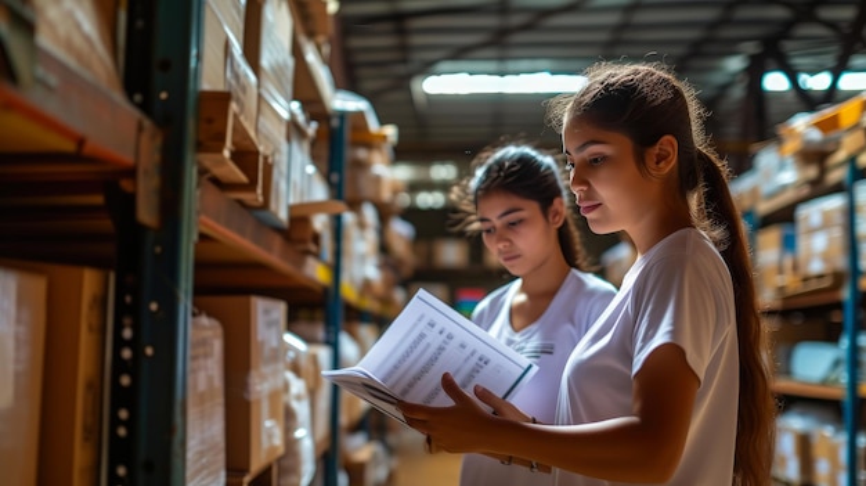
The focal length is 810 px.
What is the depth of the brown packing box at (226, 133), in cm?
139.1
